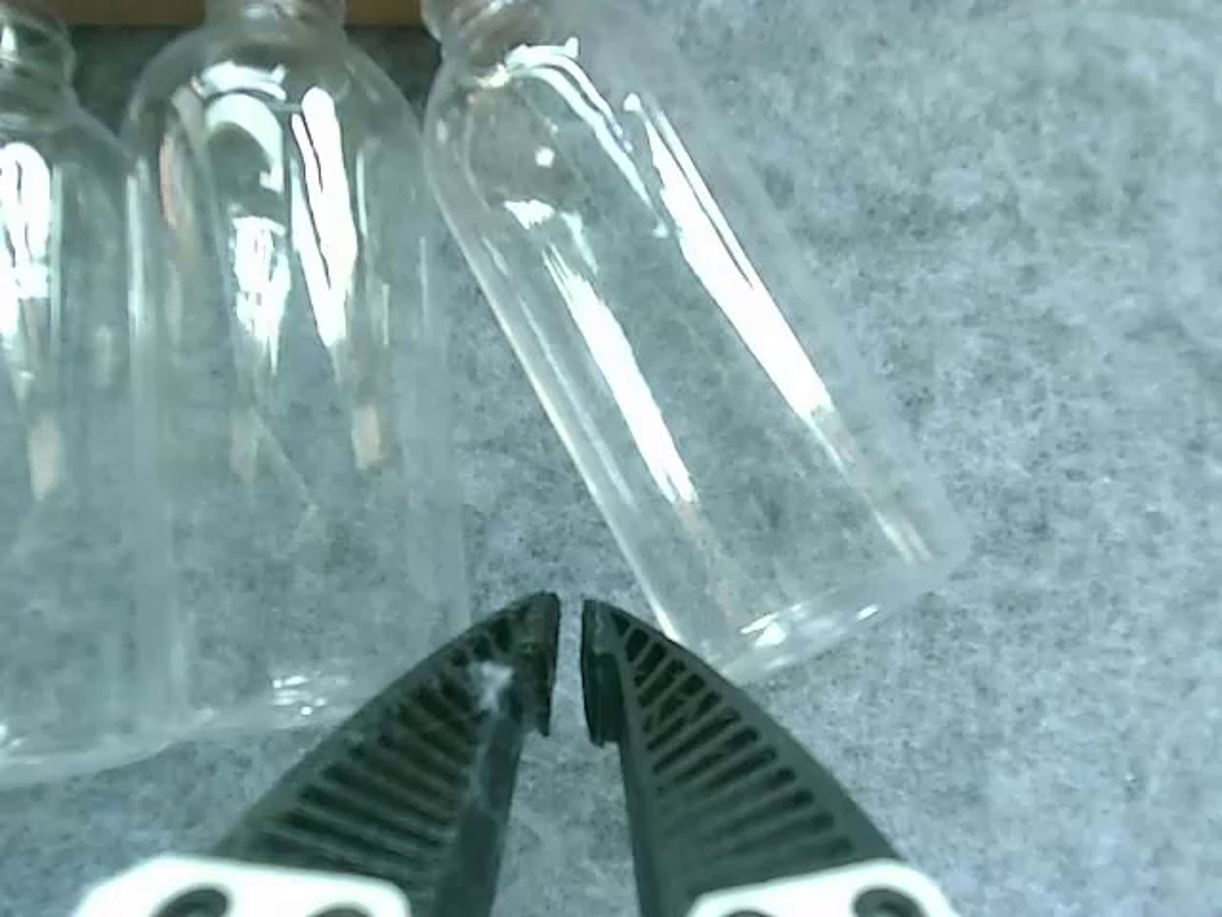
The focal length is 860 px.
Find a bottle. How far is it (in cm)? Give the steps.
Pixel: (778, 514)
Opposite edges: (530, 375), (788, 237)
Size in pixels = sqrt((788 - 530)^2 + (375 - 237)^2) = 293 px
Real size ≈ 4.9 cm
Depth = focal length * real size / size in pixels = 860 * 4.9 / 293 = 14.4 cm
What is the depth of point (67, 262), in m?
0.140
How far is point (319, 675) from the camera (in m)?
0.135
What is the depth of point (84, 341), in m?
0.141
